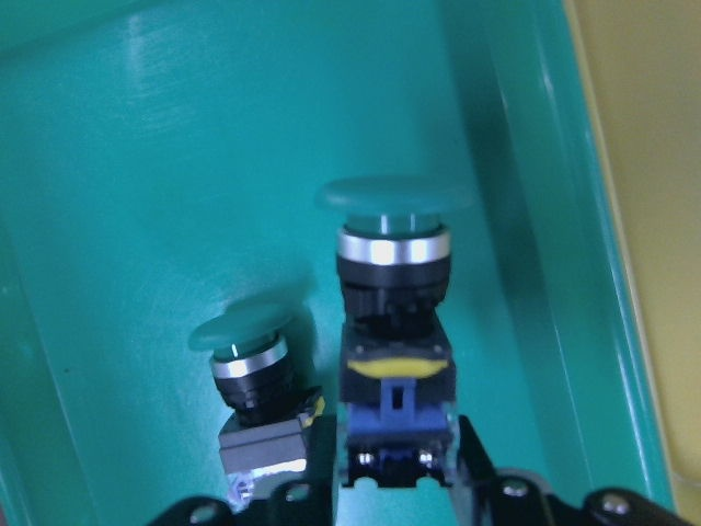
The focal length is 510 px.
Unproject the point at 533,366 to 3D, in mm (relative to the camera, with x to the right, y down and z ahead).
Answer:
(70, 40, 196)

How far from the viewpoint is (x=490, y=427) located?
0.20 metres

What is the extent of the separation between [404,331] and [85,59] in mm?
169

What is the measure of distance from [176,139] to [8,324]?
0.344ft

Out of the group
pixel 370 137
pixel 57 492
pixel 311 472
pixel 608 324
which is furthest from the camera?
pixel 57 492

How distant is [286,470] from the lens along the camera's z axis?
4.88 inches

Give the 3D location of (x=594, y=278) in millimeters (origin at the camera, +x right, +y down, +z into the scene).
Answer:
(82, 5, 173)

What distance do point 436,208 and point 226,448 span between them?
0.378 feet

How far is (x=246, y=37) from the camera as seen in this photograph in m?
0.20

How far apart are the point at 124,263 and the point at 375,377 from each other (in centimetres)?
12.7

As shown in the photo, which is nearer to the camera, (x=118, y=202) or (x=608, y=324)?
(x=608, y=324)

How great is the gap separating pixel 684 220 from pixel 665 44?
0.07 metres

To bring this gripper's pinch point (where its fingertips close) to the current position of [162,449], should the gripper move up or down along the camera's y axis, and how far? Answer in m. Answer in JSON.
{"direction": "down", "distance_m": 0.020}

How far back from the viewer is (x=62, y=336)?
210 mm

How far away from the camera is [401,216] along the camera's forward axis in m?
0.13

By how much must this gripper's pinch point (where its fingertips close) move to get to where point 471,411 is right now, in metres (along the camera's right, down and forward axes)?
(0.035, 0.001, 0.041)

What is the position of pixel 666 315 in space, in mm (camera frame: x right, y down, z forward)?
(121, 20, 197)

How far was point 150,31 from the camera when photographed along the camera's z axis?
0.20 metres

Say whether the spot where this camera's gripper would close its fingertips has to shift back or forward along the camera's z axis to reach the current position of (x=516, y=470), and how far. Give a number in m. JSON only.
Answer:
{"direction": "back", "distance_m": 0.037}

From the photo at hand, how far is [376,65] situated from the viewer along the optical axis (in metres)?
0.19

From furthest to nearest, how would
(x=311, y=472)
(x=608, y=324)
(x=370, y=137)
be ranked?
(x=370, y=137) → (x=608, y=324) → (x=311, y=472)

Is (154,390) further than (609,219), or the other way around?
(154,390)

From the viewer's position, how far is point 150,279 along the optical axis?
0.20 m

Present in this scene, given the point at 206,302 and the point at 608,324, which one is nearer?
the point at 608,324

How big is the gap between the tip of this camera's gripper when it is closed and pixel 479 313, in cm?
6.5

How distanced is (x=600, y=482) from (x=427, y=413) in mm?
103

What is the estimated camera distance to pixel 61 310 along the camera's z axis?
0.685ft
